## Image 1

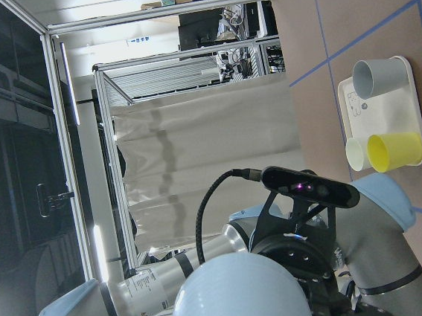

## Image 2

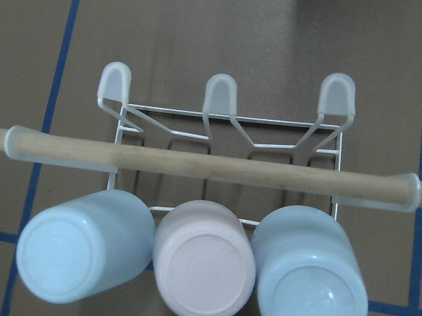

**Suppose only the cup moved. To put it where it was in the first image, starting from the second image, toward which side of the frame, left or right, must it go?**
Right.

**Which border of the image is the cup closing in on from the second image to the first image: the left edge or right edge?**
Right edge.

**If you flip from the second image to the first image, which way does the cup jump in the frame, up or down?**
Up.

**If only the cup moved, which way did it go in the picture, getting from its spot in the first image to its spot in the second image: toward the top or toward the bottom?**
Toward the bottom.

